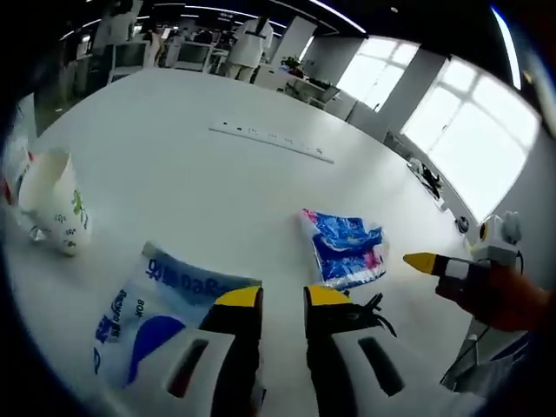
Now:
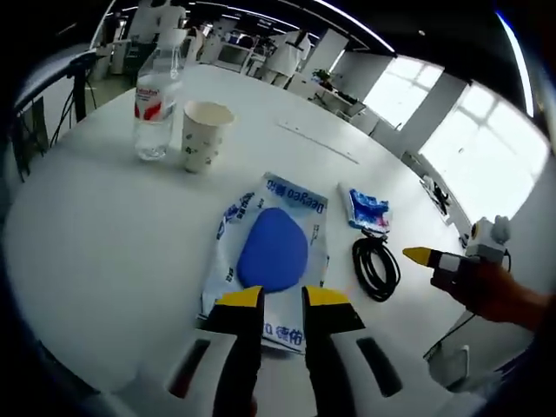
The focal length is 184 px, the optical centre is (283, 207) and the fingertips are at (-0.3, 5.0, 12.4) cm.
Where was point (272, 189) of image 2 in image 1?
[157, 277]
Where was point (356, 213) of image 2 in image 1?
[327, 267]
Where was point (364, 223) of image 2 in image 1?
[342, 279]
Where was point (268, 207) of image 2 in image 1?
[150, 314]
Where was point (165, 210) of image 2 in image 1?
out of view
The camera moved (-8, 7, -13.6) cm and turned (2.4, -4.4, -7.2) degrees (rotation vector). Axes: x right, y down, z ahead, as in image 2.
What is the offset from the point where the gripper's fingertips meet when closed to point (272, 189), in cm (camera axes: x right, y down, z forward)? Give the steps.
Same point in image 1: (157, 277)
Lens distortion: too large to triangulate
Depth: about 24.8 cm
Right of the camera = (x - centre x) * depth / focal length = (272 - 283) * 24.8 / 184 = -1.5 cm
Down from the camera = (y - centre y) * depth / focal length = (189 - 207) * 24.8 / 184 = -2.4 cm
Offset = (right, down, depth) - fingertips = (-1.5, -2.4, 24.8) - (-0.3, 5.0, 12.4) = (-1.2, -7.4, 12.4) cm
Is that point where the fingertips would close? no
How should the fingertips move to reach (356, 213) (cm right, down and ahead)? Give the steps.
Same point in image 1: (327, 267)
Lens distortion: small
With the camera's turn undone = (327, 267) rotated by (-2.4, 4.4, 7.2) degrees = (334, 283)
Parallax in y = 283 - 213 = 70 px
Pixels from centre = 283 - 207 = 76 px
Depth = (focal length * move down - pixels from centre * move ahead) / parallax = (184 * 7 - 76 * (-13.6)) / 70 = (1288 - (-1033.6)) / 70 = 2321.6 / 70 = 33.2 cm
Right of the camera: about 13.9 cm
Down from the camera: about 1.1 cm
Offset = (right, down, depth) - fingertips = (13.9, 1.1, 33.2) - (-0.3, 5.0, 12.4) = (14.2, -3.9, 20.8) cm
Is that point where the fingertips would close? no
